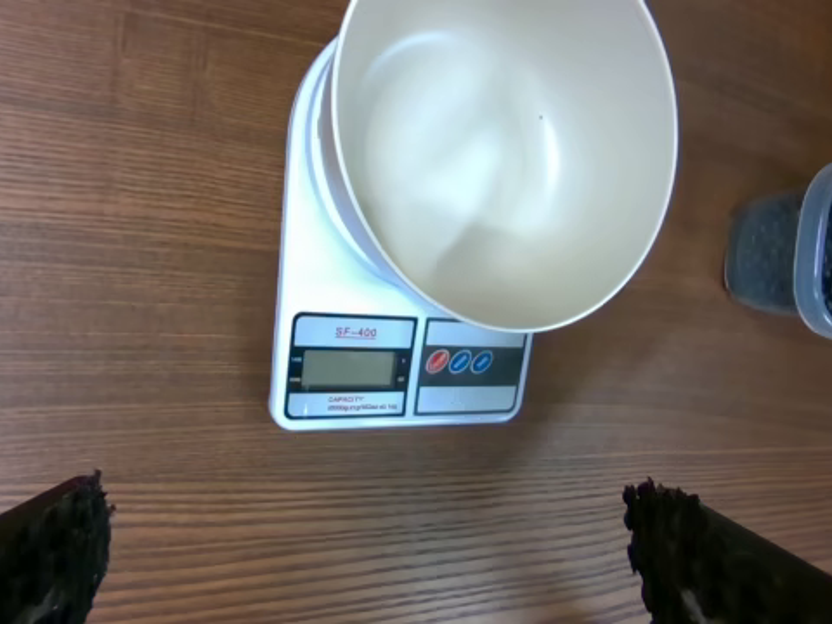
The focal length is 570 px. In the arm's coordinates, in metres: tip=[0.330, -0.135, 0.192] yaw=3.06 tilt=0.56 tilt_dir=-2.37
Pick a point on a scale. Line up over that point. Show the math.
Scale: at (383, 364)
Spot straight below the gripper: (226, 361)
Gap right in the picture ≈ 0.078 m
Gap up in the picture ≈ -0.003 m
Picture right, in the arm's axes = (cos(yaw), sin(yaw)) = (cos(3.06), sin(3.06)) = (-0.997, 0.082)
Picture up, in the arm's axes = (-sin(yaw), cos(yaw)) = (-0.082, -0.997)
Move = gap right · picture right + gap up · picture up = 0.078 · (-0.997, 0.082) + (-0.003) · (-0.082, -0.997) = (-0.078, 0.009) m
Goal = tip + move = (0.330, -0.135) + (-0.078, 0.009) = (0.252, -0.126) m
Length of the move = √((-0.078)² + 0.009²) = 0.079 m
Lined up already (within 0.02 m)? 0.079 ≥ 0.02, so no
